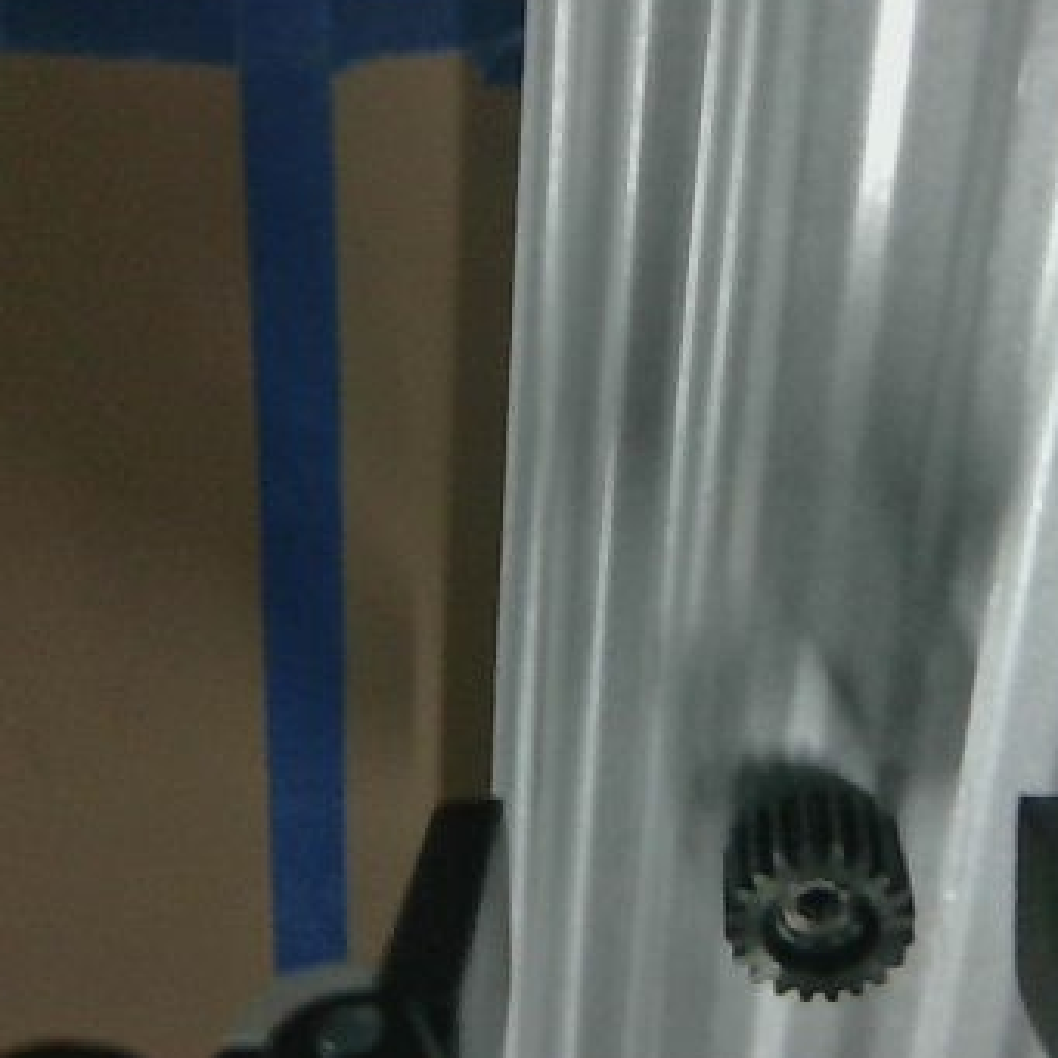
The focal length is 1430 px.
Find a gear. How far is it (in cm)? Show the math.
Position in the image: (814, 870)
Endpoints: (724, 890), (907, 878)
Span in the image = sqrt((907 - 724)^2 + (890 - 878)^2) = 183 px
Actual span: about 2.0 cm
Distance from the camera = focal length * actual span / span in the image = 1430 * 2.0 / 183 = 15.6 cm
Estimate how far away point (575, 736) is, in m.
0.17
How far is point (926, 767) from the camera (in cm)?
16.7
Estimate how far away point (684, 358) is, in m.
0.15
